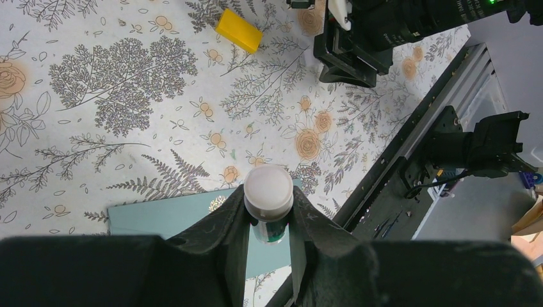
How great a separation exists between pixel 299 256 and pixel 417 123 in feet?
1.624

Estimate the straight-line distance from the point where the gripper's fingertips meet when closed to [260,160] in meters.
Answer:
0.189

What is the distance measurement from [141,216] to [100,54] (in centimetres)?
15.8

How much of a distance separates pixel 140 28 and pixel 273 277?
0.318 metres

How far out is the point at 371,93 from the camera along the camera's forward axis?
1.422ft

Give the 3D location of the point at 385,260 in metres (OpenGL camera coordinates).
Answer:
(0.013, -0.012, -0.032)

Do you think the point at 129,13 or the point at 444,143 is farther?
the point at 444,143

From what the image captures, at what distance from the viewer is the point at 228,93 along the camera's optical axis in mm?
316

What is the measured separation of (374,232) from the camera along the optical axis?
1.435 feet

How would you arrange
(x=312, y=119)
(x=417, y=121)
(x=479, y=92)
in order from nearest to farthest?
(x=312, y=119) → (x=417, y=121) → (x=479, y=92)

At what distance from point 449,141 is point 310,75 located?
278 mm

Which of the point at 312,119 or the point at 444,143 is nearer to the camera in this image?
the point at 312,119

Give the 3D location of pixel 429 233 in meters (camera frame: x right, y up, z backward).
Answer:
(0.292, -0.143, -0.509)

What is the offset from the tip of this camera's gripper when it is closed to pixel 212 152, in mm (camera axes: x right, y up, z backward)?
(-65, 23, -158)

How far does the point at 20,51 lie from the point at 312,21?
1.042 ft

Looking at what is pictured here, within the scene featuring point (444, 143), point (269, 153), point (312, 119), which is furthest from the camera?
point (444, 143)

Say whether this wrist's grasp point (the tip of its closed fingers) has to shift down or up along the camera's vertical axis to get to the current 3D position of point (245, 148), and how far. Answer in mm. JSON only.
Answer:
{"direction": "up", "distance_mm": 28}

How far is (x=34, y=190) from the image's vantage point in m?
0.230

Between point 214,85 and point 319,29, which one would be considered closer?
point 214,85

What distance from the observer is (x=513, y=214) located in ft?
2.265

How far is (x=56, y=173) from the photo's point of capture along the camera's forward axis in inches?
9.35

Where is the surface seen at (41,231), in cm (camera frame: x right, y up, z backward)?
(-19.8, -6.4, -23.3)

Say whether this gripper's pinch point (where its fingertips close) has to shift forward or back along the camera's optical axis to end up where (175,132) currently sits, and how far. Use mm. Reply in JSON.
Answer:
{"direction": "forward", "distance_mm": 138}

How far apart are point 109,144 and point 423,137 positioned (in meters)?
0.487

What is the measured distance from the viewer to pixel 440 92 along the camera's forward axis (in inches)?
21.34

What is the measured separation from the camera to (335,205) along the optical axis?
39.7 centimetres

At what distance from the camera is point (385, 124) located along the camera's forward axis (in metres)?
0.451
